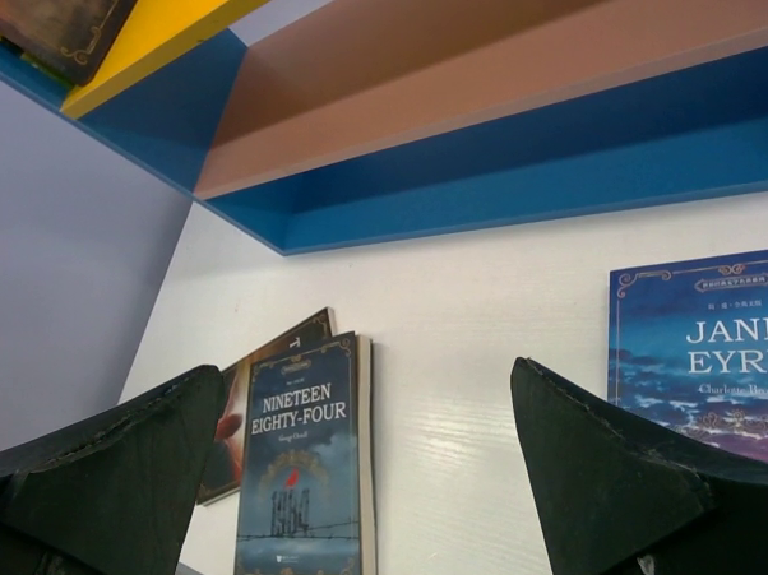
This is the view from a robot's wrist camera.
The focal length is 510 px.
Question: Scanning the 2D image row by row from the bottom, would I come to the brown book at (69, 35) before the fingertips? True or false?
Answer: false

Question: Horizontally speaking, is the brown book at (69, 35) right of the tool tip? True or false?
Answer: false

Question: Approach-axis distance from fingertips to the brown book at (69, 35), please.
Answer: around 0.316 meters

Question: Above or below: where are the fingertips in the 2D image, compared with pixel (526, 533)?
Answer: above

